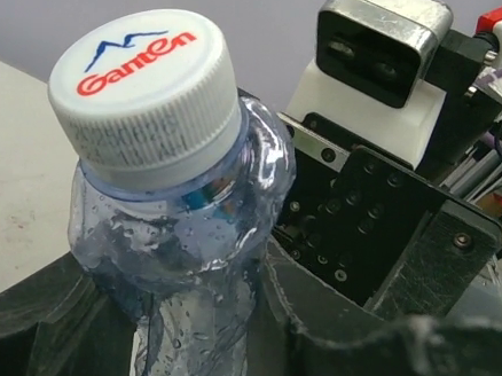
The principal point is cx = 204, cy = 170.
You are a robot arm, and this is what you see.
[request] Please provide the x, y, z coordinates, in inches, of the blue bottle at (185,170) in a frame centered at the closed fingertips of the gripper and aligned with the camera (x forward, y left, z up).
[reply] [-2.5, -0.1, 0.7]
